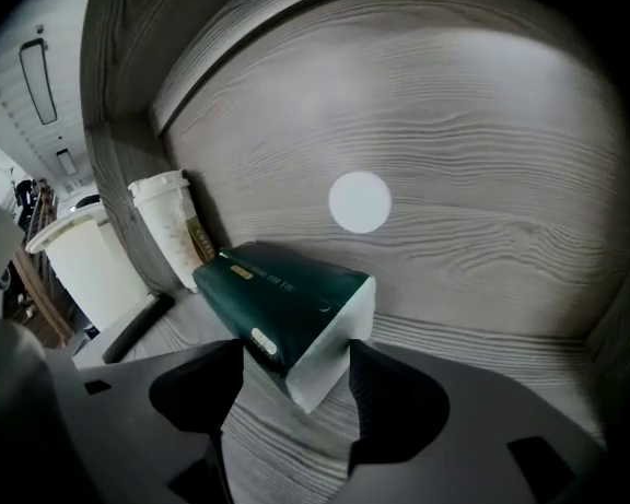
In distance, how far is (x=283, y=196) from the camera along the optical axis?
155 mm

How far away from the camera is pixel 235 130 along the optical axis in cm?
13.8

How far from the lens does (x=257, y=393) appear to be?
0.106 m

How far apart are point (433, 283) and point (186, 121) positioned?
34.8 centimetres

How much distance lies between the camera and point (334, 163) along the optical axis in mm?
120

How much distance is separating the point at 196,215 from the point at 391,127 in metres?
0.252

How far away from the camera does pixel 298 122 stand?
11.3cm

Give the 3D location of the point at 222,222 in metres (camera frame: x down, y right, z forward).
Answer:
(-0.045, -0.137, 0.223)

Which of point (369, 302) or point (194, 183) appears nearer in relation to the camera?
point (369, 302)

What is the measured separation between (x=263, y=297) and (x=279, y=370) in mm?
46

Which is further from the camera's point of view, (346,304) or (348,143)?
(348,143)

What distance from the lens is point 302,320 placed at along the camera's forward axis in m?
0.081

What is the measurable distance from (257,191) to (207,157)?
0.096 metres

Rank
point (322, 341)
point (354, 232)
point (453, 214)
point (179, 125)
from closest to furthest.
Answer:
point (322, 341) → point (453, 214) → point (354, 232) → point (179, 125)

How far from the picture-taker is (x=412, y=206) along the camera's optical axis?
0.359 ft

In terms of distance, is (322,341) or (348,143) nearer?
(322,341)

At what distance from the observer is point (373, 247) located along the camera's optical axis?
13.9 centimetres

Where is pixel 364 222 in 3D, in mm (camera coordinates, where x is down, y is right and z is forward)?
(-24, 41, 133)

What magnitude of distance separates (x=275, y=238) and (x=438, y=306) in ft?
0.603

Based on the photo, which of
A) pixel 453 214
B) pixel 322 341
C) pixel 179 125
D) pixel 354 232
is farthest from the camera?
pixel 179 125

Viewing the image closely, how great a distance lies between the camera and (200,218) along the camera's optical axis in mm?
253

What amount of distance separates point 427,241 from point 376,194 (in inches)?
2.08

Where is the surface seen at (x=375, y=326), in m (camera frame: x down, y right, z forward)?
(0.072, 0.060, 0.149)
